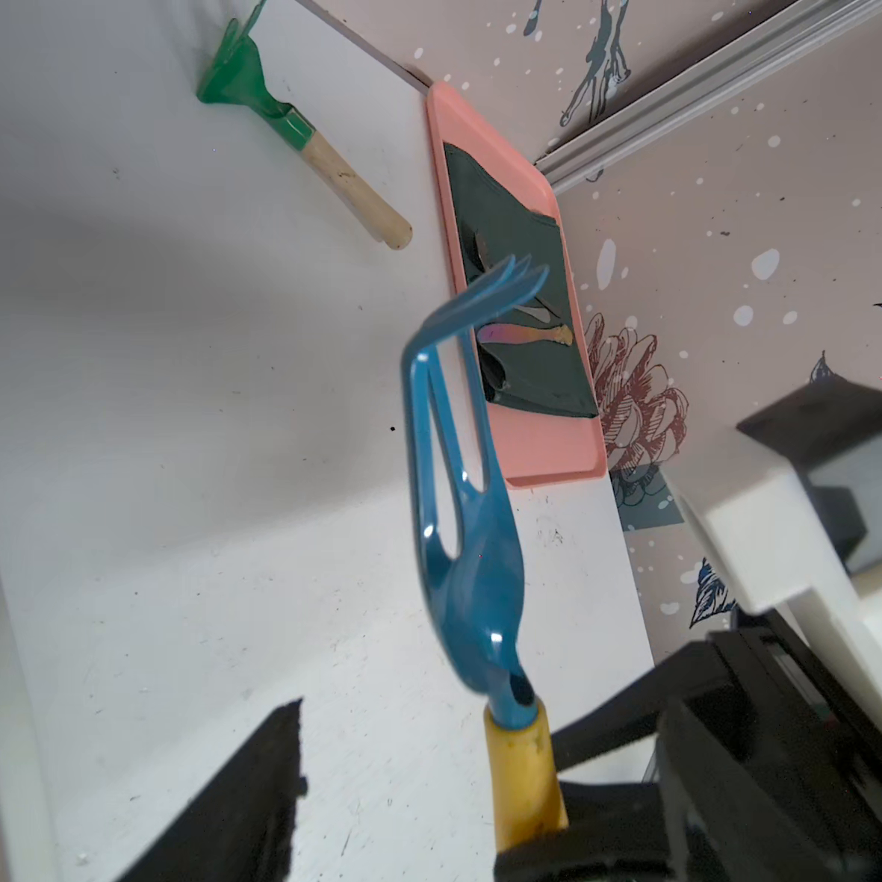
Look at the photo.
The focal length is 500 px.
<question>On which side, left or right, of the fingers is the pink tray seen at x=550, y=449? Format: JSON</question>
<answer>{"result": "right"}</answer>
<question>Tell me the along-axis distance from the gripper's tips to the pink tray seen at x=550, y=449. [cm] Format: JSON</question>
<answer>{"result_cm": 41.1}</answer>
